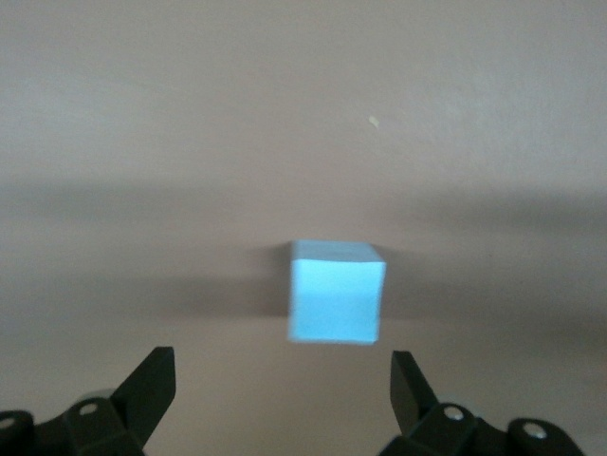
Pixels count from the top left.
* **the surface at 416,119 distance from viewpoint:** 0.288 m
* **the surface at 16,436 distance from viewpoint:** 0.093 m
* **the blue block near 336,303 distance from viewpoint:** 0.252 m
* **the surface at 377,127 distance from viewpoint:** 0.289 m
